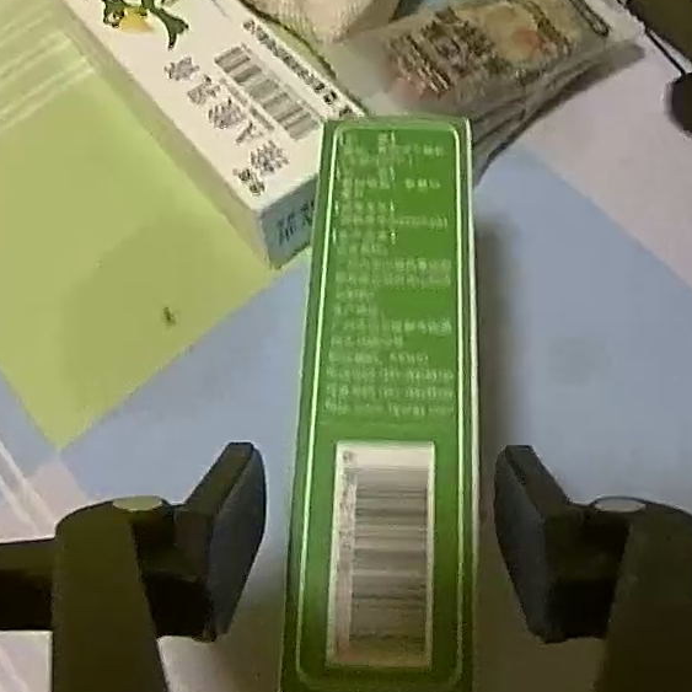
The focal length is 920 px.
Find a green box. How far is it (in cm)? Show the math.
Pixel: (387, 373)
Endpoints: (299, 410), (478, 416)
Apparent size = √((478 − 299)² + (416 − 410)²) = 179 px
Actual size ≈ 2.9 cm
Distance = focal length × actual size ÷ apparent size = 920 × 2.9 ÷ 179 = 14.9 cm
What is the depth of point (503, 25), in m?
0.251
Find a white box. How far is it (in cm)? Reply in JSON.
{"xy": [188, 76], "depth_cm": 23.7}
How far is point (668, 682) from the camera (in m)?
0.065
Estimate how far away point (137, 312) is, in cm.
22.9
